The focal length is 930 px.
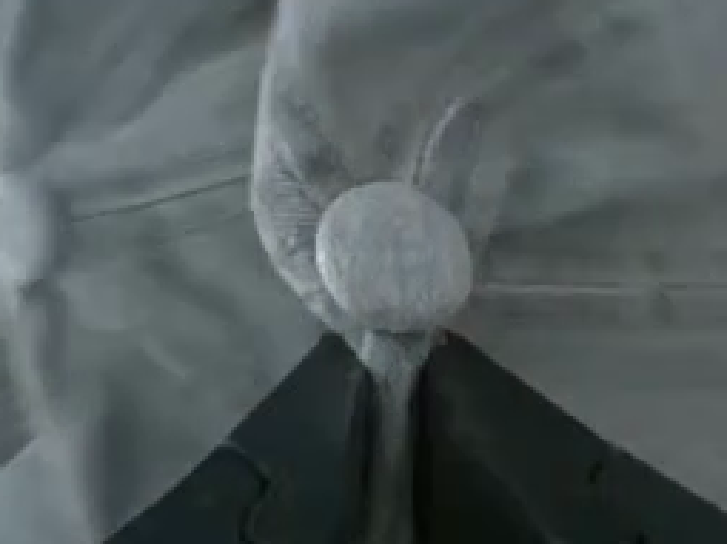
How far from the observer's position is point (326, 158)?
10.3 centimetres

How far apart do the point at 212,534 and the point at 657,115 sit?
77mm

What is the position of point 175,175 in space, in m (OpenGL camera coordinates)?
(-0.028, 0.014, -0.135)

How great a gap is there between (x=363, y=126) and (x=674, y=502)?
5.3cm

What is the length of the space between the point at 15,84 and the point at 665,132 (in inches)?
3.73

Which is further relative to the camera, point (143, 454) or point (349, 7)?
point (143, 454)

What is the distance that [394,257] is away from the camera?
9.8 centimetres

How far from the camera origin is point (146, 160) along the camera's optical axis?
0.445ft

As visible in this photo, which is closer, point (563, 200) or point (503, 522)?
point (503, 522)

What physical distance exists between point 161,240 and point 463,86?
0.05m

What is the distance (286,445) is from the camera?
7.4cm

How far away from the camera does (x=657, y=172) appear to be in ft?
0.37

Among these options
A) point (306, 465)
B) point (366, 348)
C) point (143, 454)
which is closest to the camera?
point (306, 465)

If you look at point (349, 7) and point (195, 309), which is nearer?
point (349, 7)

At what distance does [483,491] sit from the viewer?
0.08m

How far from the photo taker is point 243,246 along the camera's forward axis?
0.13 meters

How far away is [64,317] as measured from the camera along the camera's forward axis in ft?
0.44

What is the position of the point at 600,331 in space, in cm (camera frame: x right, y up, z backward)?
(2.8, -0.7, -11.4)

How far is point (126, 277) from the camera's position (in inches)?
5.29

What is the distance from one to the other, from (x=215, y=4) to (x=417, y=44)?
5.3cm

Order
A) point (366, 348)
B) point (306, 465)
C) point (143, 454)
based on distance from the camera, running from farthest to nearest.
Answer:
point (143, 454)
point (366, 348)
point (306, 465)

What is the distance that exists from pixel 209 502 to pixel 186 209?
0.247 feet

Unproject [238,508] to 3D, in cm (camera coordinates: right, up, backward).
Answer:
(-0.9, -1.6, -6.5)
